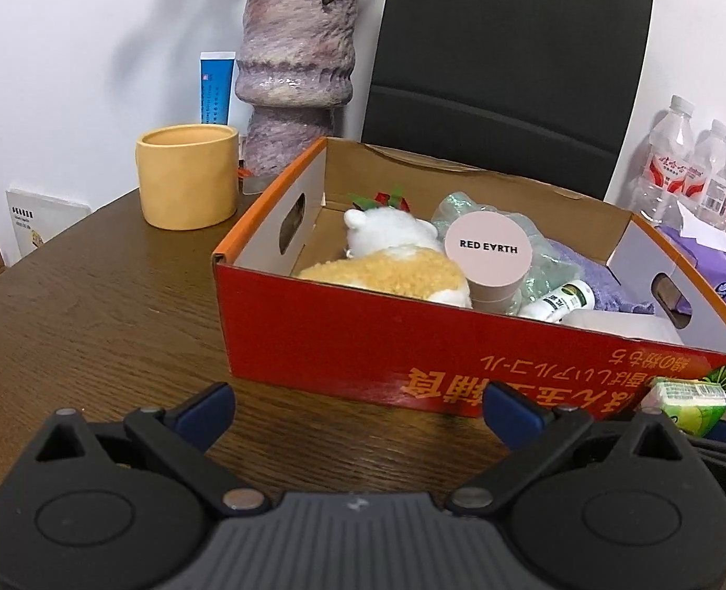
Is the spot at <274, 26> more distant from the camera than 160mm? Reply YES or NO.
YES

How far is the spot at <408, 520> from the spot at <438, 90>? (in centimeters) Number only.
35.1

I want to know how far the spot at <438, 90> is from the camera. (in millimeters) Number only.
319

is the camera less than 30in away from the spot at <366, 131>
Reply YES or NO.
YES

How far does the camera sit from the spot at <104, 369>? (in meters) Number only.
0.176

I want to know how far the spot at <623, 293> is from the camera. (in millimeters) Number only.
316

